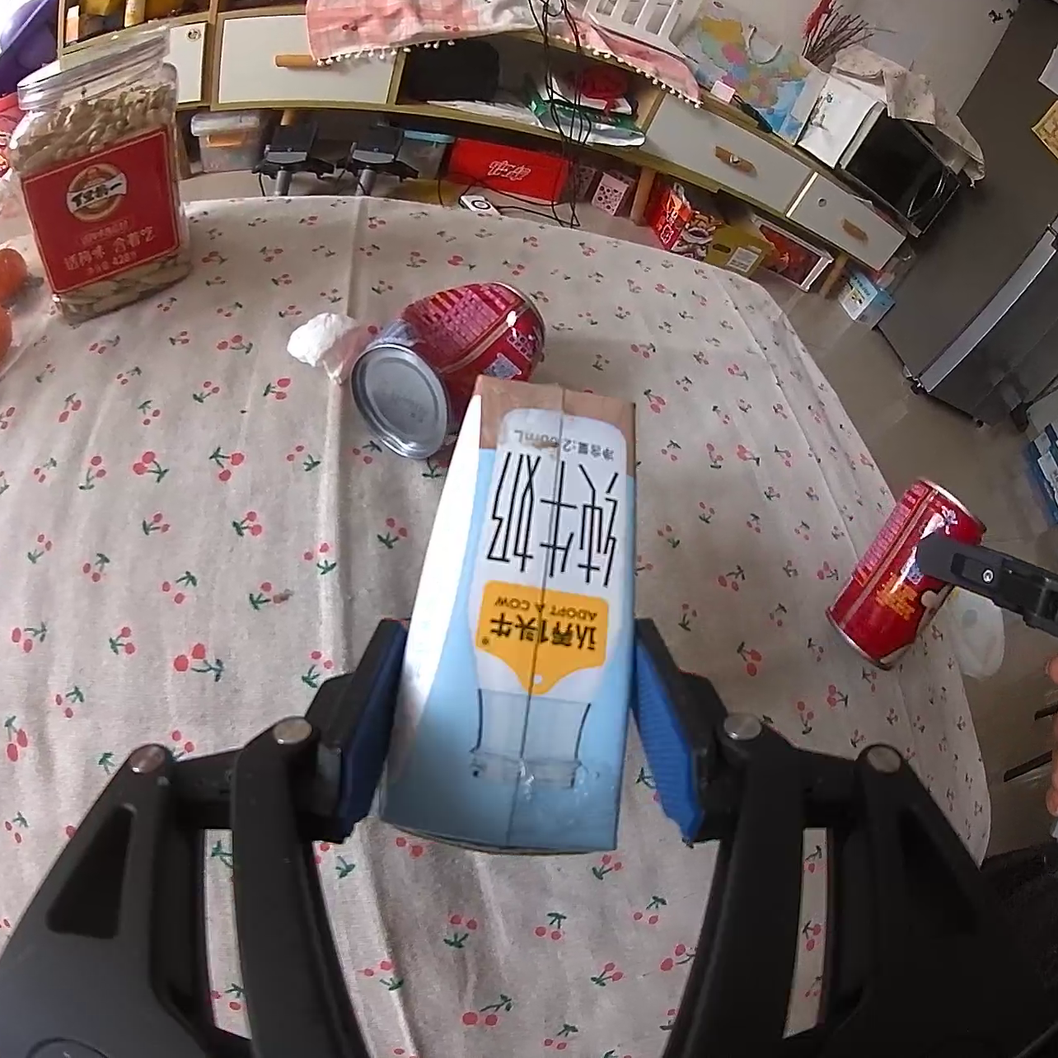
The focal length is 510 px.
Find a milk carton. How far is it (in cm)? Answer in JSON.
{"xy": [509, 728], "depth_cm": 8.9}
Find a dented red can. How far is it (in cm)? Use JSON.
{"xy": [889, 598], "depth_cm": 18.2}
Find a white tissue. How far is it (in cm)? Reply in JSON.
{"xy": [330, 342], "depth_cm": 20.1}
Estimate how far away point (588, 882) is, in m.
0.14
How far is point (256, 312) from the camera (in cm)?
22.5
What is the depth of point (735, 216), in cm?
117.5
